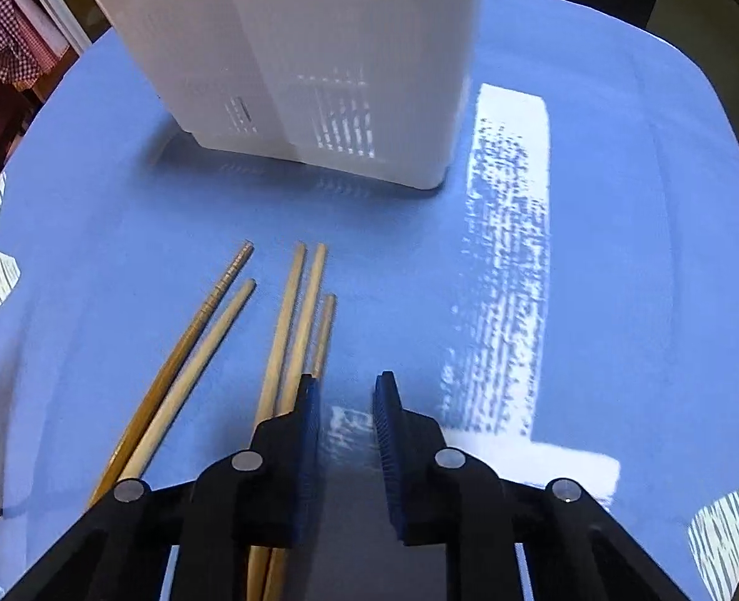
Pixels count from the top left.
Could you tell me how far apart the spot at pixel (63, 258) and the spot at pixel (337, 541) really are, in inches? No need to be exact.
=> Roughly 8in in a straight line.
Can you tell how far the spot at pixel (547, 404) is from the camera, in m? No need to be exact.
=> 0.13m, roughly.
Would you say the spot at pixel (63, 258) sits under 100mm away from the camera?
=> No.
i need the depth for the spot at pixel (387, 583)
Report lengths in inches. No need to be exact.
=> It's 4in away.
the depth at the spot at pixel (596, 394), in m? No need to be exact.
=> Somewhere near 0.13m.
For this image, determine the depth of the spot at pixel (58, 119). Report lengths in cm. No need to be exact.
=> Estimated at 22cm.
